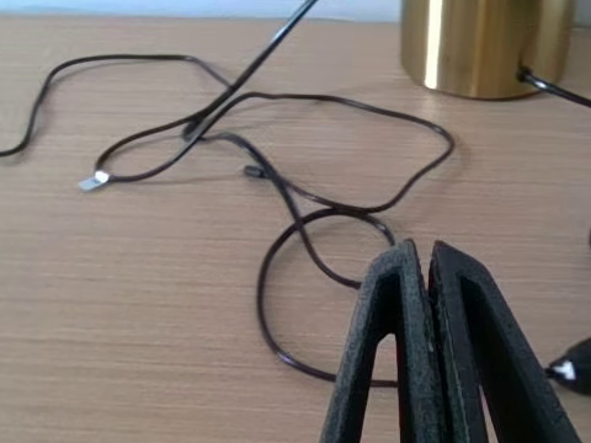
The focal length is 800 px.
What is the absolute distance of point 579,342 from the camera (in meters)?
0.36

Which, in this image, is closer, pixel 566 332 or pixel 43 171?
pixel 566 332

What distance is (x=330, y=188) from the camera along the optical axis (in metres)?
0.49

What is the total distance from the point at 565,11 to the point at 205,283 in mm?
302

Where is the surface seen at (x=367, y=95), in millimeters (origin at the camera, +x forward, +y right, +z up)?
(567, 51, 88)

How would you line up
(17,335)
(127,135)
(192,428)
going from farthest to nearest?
(127,135) > (17,335) > (192,428)

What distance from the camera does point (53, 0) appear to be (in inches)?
26.72

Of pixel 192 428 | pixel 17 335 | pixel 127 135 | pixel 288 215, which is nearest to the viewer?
pixel 192 428

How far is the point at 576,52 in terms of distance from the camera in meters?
0.60

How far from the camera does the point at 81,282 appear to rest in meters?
0.43

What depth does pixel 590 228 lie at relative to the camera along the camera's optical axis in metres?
0.45

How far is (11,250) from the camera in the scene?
457mm

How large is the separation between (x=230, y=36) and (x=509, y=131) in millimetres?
239

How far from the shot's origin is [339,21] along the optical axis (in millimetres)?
655

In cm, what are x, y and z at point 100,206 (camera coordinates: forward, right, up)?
(48.5, -11.4, 0.8)

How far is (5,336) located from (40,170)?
0.462 feet

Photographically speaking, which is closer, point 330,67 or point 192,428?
point 192,428

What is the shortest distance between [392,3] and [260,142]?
7.60 inches

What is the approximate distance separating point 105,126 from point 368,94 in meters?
0.18

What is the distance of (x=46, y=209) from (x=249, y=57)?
0.681 feet

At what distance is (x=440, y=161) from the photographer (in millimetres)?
497

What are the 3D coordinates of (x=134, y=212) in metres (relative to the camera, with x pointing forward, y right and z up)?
(0.478, -0.093, 0.005)

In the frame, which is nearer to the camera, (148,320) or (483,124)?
(148,320)
